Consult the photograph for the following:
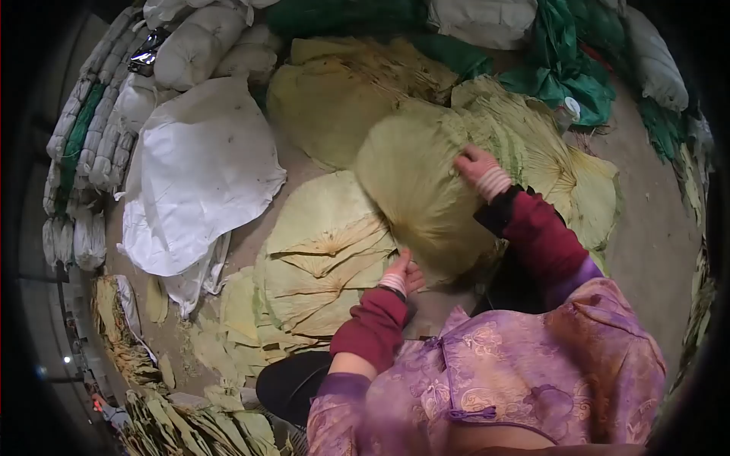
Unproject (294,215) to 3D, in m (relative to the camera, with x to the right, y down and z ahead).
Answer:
(-0.255, -0.032, 0.767)

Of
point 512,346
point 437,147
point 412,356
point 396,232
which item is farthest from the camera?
point 396,232

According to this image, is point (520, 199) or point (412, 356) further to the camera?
point (520, 199)

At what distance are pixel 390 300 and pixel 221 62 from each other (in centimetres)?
118.6

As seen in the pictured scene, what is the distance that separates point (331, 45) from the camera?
2.139 feet

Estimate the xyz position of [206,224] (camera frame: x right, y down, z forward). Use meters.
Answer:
(-0.688, -0.005, 0.814)

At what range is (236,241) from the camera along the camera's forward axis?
0.85 metres

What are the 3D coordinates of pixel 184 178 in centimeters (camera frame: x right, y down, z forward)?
(-82.1, -21.0, 78.6)

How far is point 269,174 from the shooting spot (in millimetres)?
860

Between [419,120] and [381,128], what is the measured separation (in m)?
0.14

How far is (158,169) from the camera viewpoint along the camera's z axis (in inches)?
29.53

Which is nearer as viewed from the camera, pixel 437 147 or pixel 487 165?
pixel 487 165

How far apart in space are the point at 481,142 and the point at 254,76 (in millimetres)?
1041

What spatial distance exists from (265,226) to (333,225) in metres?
0.31

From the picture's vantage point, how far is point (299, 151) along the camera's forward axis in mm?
814

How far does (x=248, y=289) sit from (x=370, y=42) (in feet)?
3.48

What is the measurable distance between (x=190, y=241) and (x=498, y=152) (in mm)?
1141

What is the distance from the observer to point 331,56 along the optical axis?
0.61 meters

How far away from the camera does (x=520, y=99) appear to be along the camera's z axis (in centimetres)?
61.6

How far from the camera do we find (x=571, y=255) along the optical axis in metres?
0.25

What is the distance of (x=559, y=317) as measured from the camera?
0.594 feet

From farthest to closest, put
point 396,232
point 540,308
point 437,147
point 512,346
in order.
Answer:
1. point 396,232
2. point 437,147
3. point 540,308
4. point 512,346

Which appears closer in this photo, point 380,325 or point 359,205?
point 380,325
